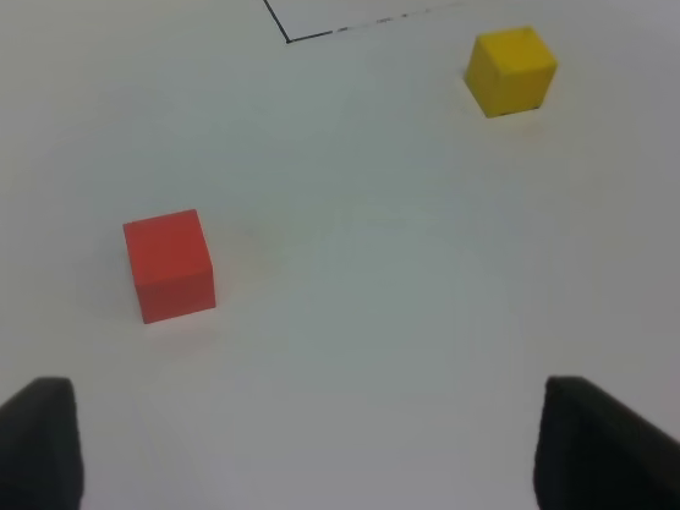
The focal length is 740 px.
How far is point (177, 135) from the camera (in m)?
0.487
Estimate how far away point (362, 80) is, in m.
0.523
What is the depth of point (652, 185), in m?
0.473
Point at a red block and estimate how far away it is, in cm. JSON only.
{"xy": [168, 247], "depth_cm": 38.6}
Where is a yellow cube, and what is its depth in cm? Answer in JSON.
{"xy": [513, 66], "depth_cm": 47.4}
